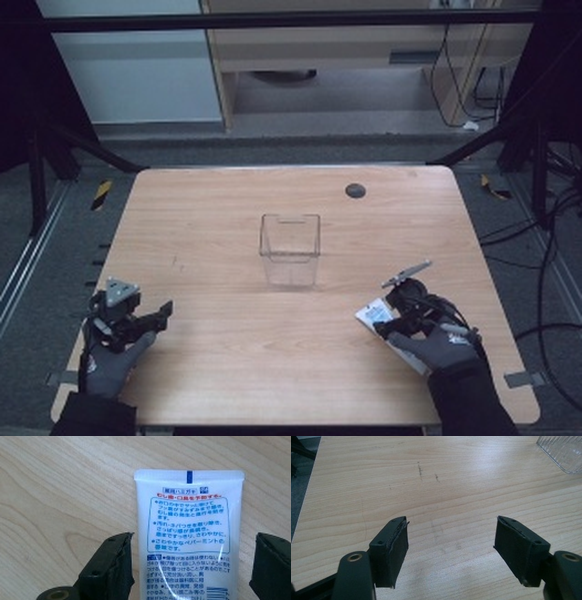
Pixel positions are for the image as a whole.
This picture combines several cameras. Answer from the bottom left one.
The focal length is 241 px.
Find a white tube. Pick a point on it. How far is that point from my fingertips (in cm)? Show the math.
Where the fingertips would meet: at (191, 548), depth ≈ 11.2 cm
White tube: at (188, 568), depth ≈ 11.2 cm
Forward = object depth − fingertip depth = 11.2 − 11.2 = 0.0 cm
Right of the fingertips ≈ -0.1 cm
Down from the fingertips ≈ 0.9 cm
Total distance = √(forward² + right² + down²) = √(0.0² + (-0.1)² + 0.9²) = 0.9 cm
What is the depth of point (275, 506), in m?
0.138
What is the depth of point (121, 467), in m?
0.144
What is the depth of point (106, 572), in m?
0.071
